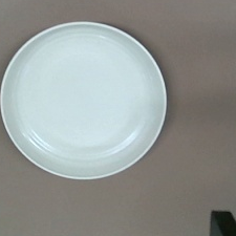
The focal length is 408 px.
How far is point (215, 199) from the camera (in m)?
0.551
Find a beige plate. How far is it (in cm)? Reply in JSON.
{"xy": [84, 101], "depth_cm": 50.7}
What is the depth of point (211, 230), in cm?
14.4
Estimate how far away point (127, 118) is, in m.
0.513
